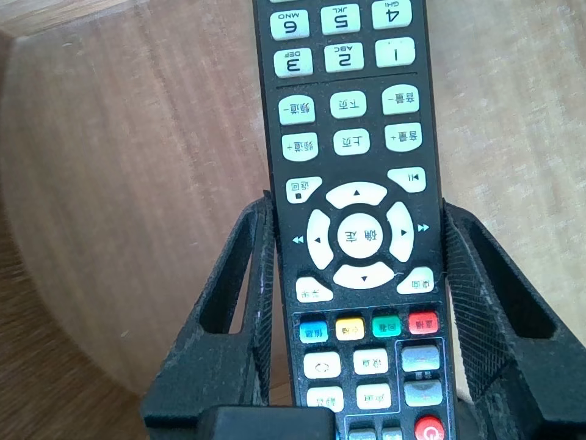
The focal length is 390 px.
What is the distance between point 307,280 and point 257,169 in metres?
0.147

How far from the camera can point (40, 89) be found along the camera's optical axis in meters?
0.254

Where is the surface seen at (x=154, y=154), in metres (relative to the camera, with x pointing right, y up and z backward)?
(-0.087, 0.041, -0.255)

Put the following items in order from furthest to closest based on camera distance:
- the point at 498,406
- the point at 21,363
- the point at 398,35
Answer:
1. the point at 21,363
2. the point at 398,35
3. the point at 498,406

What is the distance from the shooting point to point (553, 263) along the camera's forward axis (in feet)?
0.612

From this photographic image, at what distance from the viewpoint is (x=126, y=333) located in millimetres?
265

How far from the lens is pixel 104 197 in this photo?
258 millimetres

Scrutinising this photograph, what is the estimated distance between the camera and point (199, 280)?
0.261 m

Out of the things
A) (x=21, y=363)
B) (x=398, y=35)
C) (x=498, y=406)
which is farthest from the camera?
(x=21, y=363)

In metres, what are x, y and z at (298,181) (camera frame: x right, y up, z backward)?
(0.002, 0.011, -0.117)

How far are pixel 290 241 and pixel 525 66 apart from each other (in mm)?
155

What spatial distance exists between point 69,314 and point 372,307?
0.229 meters

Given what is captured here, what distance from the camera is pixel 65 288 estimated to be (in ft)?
0.864

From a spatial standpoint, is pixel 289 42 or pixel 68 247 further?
pixel 68 247

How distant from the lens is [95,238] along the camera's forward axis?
0.855 ft

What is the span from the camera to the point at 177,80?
0.250 m

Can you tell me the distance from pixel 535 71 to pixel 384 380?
0.165 metres

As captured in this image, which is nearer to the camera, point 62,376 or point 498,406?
point 498,406

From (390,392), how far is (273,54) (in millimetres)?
106

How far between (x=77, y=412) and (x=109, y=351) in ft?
0.150

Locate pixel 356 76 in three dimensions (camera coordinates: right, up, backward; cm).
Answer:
(1.8, 4.1, -11.3)

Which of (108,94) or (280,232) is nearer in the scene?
(280,232)

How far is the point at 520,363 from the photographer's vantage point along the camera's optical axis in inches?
2.71
